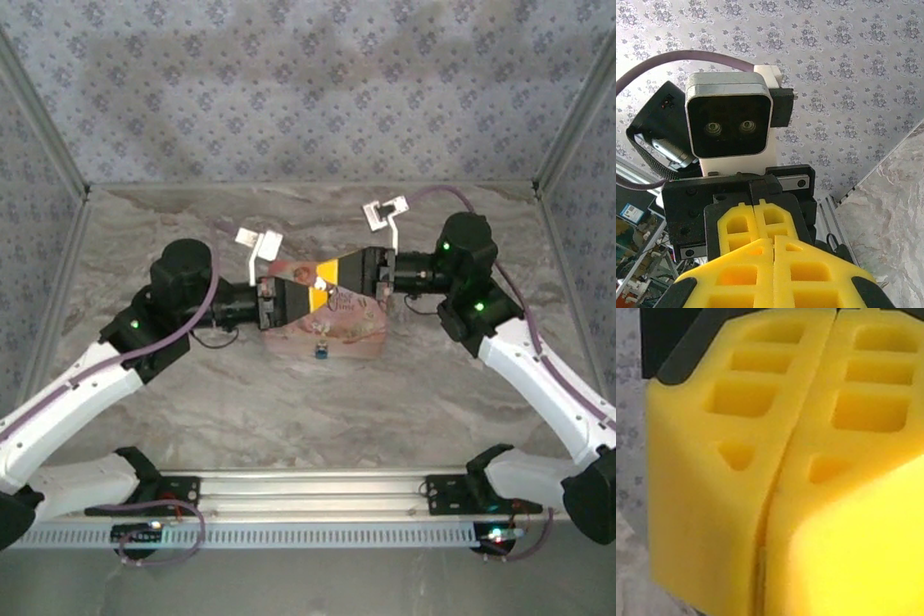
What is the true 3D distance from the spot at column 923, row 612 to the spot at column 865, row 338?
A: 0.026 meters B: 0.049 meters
B: 0.049 meters
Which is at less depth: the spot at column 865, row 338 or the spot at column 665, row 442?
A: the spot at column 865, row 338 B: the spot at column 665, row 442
B: the spot at column 665, row 442
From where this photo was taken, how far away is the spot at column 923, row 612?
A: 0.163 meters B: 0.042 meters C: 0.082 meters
C: 0.082 meters
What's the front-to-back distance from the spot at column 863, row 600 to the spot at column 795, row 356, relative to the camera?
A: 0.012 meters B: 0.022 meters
B: 0.022 meters
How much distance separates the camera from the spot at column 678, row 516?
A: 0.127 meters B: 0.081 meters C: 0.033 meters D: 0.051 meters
B: 0.081 meters
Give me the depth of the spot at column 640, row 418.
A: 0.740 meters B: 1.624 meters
A: 0.740 meters
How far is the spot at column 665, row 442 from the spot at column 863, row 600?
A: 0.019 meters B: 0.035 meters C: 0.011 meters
B: 0.035 meters
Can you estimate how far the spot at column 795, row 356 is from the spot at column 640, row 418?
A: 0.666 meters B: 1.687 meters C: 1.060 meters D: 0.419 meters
A: 0.666 meters
